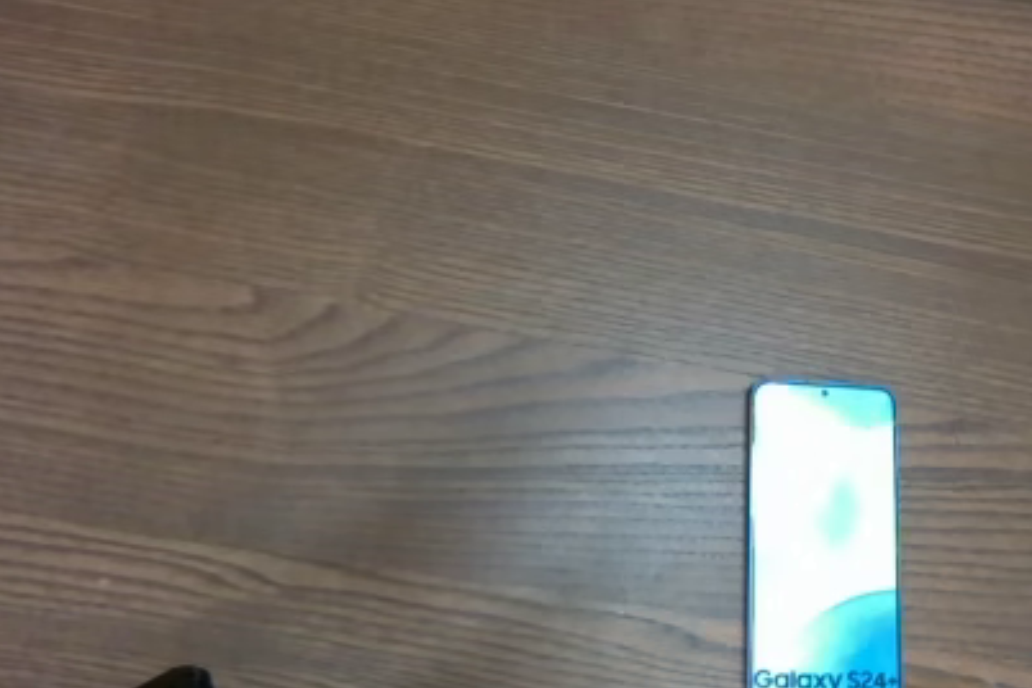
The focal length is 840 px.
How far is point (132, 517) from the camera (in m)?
0.373
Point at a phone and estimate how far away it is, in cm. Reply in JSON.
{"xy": [825, 612], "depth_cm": 39.9}
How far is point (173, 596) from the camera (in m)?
0.370
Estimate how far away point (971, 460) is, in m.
0.430
